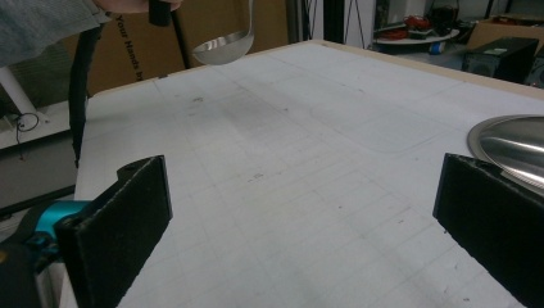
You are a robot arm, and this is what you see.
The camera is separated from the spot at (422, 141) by 11 inches.
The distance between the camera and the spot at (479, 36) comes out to 115 inches.
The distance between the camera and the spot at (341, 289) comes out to 6 inches.
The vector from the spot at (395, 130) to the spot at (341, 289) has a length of 8 inches.
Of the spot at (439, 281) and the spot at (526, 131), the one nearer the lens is the spot at (439, 281).
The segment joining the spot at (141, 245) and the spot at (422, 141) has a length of 11 inches.
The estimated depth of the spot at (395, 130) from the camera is 12 inches.
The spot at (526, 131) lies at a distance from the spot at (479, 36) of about 139 inches.
